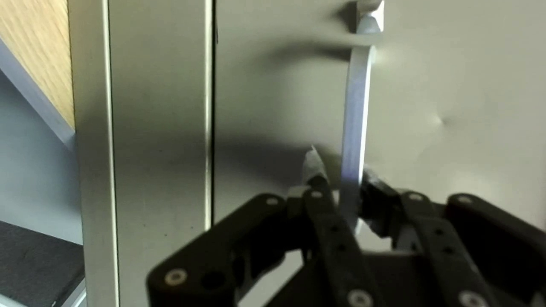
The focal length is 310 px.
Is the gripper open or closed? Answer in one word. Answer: Closed
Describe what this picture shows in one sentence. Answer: A black gripper is at the upright metal handle of a silver-grey door, with a bit of light wood and grey surfaces at the left edge.
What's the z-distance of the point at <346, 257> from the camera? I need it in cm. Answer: 8.3 cm
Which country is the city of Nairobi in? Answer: Kenya
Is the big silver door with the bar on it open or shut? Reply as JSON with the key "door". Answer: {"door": "shut"}
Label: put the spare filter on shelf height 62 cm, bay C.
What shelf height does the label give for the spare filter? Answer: 62 cm
